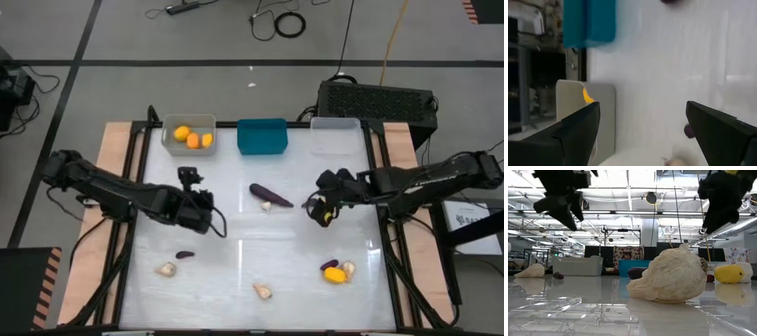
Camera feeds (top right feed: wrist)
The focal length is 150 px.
Estimate the distance between the camera and the grey basket at [606, 111].
Options: 53.4 centimetres | 31.9 centimetres
Answer: 31.9 centimetres
Would the gripper have to move left or right to meet the grey basket at [606, 111]?
Options: left | right
Answer: left
